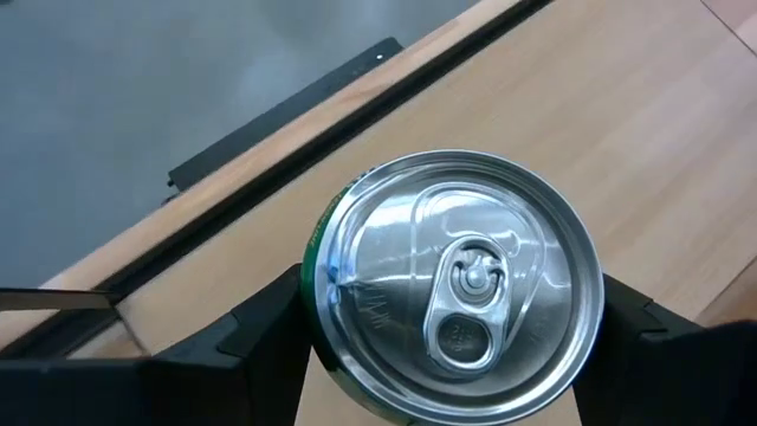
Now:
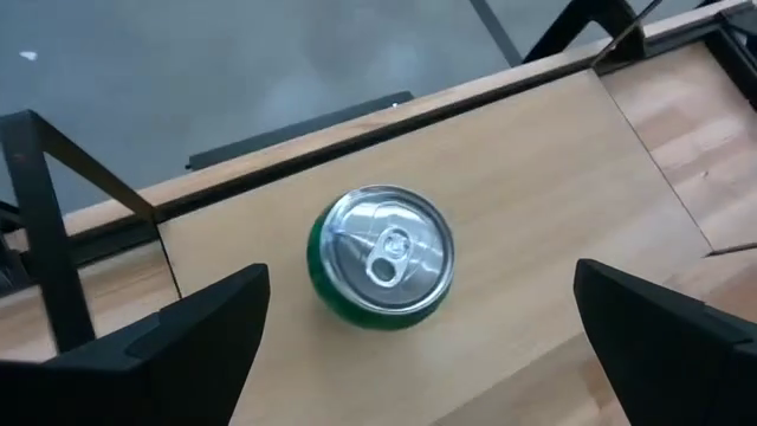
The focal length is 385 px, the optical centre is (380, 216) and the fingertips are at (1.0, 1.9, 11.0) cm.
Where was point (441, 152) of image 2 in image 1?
[470, 107]
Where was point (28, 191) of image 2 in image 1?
out of view
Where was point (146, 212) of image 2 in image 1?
[83, 300]
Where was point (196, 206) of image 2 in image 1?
[168, 263]
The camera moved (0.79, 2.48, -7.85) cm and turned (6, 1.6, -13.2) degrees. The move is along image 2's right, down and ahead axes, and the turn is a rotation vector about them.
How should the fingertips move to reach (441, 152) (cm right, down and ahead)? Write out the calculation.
In image 1: (470, 107)
Lens distortion: small
Without the rotation = (470, 107) rotated by (-6, -1.6, 13.2) degrees = (474, 171)
Parallax in x = 474 - 441 = 33 px
Pixels from centre = 474 - 380 = 94 px
Depth = (focal length * move right - pixels from centre * move ahead) / parallax = (385 * 0.79 - 94 * (-7.85)) / 33 = (304.15 - (-737.9)) / 33 = 1042.05 / 33 = 31.6 cm
Right of the camera = (x - centre x) * depth / focal length = (441 - 380) * 31.6 / 385 = 5.0 cm
Down from the camera = (y - centre y) * depth / focal length = (152 - 216) * 31.6 / 385 = -5.3 cm
From the fingertips = (right, down, depth) - fingertips = (5.0, -5.3, 31.6) - (1.0, 1.9, 11.0) = (4.0, -7.2, 20.6) cm
Between the fingers? no
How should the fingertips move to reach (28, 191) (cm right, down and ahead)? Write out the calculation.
In image 1: out of view, so can't triangulate
Estimated depth: about 15.1 cm
Right of the camera: about -14.0 cm
Down from the camera: about -1.0 cm
From the fingertips = (right, down, depth) - fingertips = (-14.0, -1.0, 15.1) - (1.0, 1.9, 11.0) = (-15.0, -2.9, 4.1) cm
Between the fingers? no
